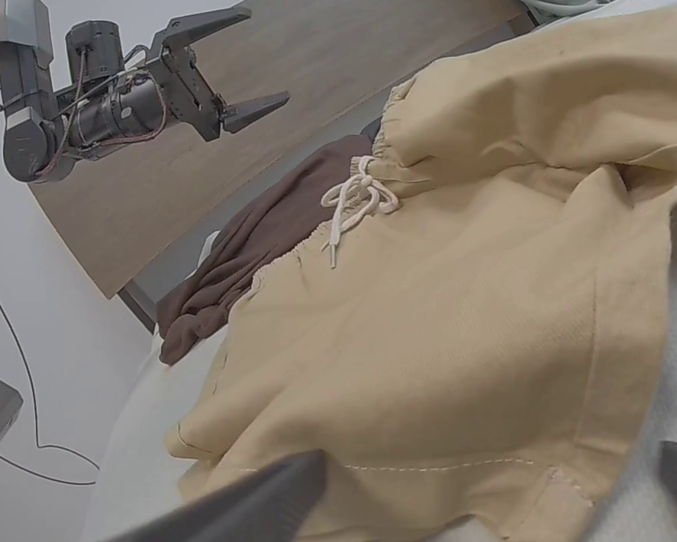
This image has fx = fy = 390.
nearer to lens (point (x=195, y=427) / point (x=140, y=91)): Point (x=195, y=427)
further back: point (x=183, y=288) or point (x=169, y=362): Point (x=183, y=288)
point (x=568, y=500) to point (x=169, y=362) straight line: 0.45 m
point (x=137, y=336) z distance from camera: 0.91 m
